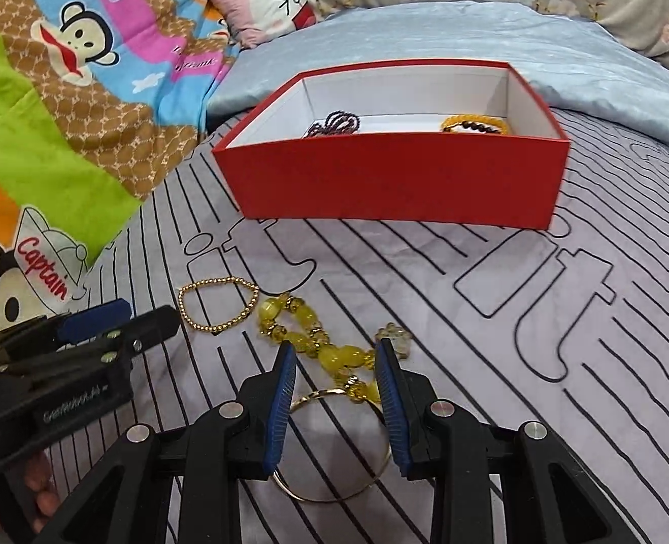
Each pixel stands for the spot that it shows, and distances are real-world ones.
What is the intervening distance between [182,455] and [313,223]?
178 millimetres

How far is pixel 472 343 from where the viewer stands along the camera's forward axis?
0.14 metres

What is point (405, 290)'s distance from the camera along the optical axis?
0.554 feet

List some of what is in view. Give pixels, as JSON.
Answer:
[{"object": "orange bracelet", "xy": [475, 126]}, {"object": "small clear flower charm", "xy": [395, 334]}, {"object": "yellow stone bracelet", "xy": [311, 338]}, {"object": "gold bead bracelet", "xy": [218, 305]}, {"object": "thin gold bangle", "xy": [332, 445]}, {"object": "dark bead string", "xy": [332, 123]}]

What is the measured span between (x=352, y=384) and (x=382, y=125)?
0.26 meters

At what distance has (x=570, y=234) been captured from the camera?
0.16 m

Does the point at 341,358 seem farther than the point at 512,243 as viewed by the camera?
No

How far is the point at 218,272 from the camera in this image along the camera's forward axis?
211mm

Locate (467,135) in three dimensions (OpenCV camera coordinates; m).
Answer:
(0.068, -0.070, 0.140)

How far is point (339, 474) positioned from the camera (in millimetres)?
118

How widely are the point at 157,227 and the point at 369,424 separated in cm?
25.9

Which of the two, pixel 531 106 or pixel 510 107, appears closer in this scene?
pixel 531 106

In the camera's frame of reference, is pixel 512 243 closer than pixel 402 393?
No

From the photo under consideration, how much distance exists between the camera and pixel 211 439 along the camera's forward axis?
0.06m

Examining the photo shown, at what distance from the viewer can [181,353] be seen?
6.90 inches

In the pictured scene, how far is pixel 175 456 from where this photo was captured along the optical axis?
6.2cm

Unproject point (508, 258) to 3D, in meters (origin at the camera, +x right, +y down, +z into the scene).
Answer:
(0.102, -0.008, 0.165)

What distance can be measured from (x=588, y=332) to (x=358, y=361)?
0.411 ft
